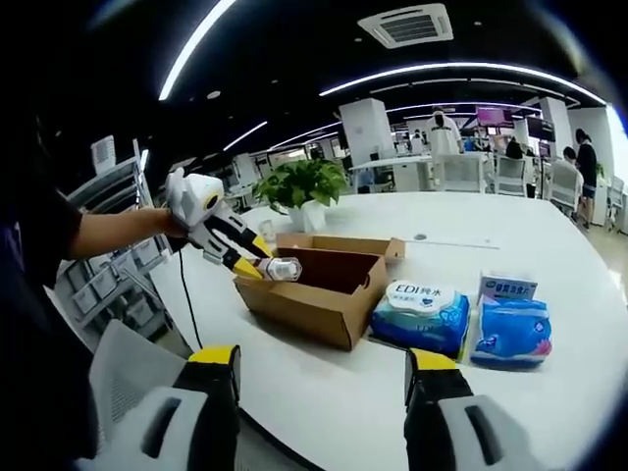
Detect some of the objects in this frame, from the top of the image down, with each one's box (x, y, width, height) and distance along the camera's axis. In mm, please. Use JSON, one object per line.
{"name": "white office chair", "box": [435, 154, 51, 39], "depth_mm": 1650}
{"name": "green potted plant", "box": [253, 160, 93, 72], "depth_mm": 738}
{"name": "brown cardboard box", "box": [235, 235, 169, 115], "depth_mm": 444}
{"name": "blue tissue pack", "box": [370, 281, 99, 78], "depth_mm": 247}

